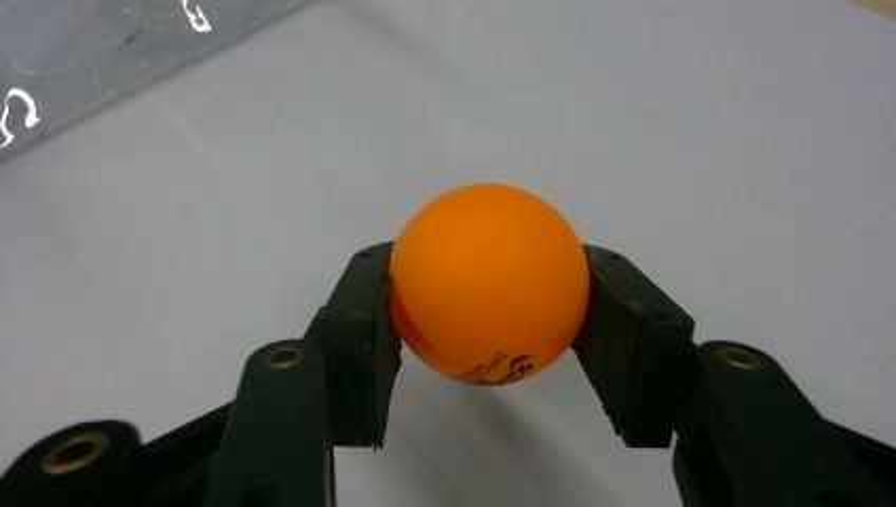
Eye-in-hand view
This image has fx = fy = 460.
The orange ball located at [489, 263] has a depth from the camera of 7cm.
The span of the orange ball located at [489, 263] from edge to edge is 3cm.
